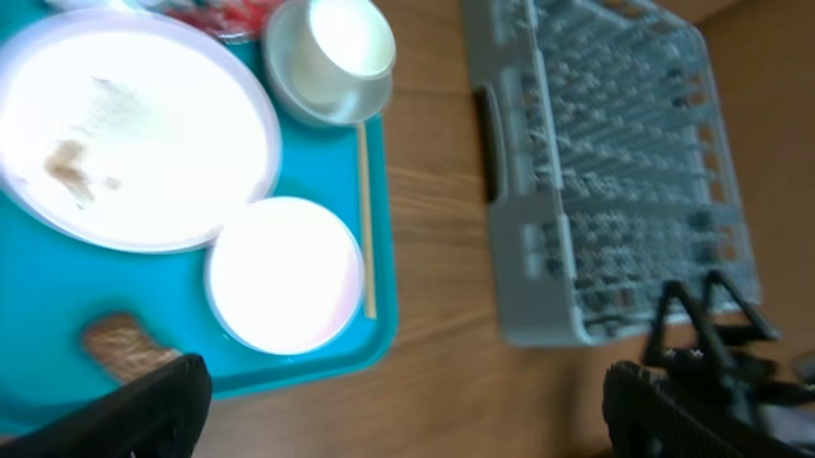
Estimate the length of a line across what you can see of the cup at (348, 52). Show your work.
Actual size ≈ 8.6 cm
Edge pixels: (293, 52), (395, 52)
Apparent size = 395 − 293 = 102 px
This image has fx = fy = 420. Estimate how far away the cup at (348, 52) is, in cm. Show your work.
Depth = focal length × actual size / apparent size = 420 × 8.6 / 102 = 35.4 cm
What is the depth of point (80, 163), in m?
0.287
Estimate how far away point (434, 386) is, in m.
0.431
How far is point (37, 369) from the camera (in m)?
0.265
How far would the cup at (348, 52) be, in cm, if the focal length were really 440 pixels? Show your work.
Depth = focal length × actual size / apparent size = 440 × 8.6 / 102 = 37.1 cm
